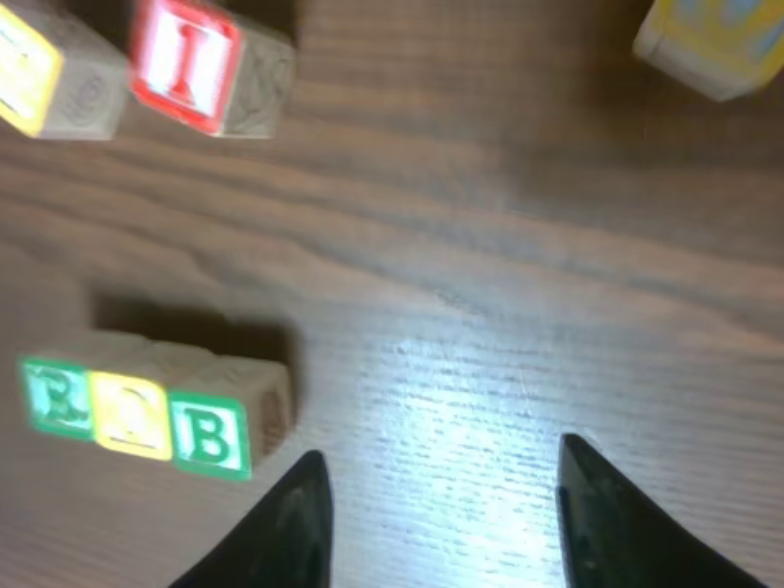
1. Tap the wooden cube located at 721,43 on its right side, camera view. Does the wooden cube located at 721,43 end up closer or farther, relative to the yellow-faced block located at 129,399? Format: JSON
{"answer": "closer"}
2. Suppose scene points in front of the lens get negative z values. Which object's z is the maximum of the two, the yellow-faced block located at 129,399 or the wooden cube located at 721,43? Format: JSON
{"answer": "the wooden cube"}
3. First claim: the wooden cube located at 721,43 is nearer the camera than the yellow-faced block located at 129,399. Second claim: the yellow-faced block located at 129,399 is nearer the camera than the wooden cube located at 721,43. Which is false, the second claim or the first claim? Format: JSON
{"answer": "the second claim"}
4. A person facing the same way as the camera: which side of the wooden cube located at 721,43 is the yellow-faced block located at 129,399 on for them, right or left? Format: JSON
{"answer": "left"}
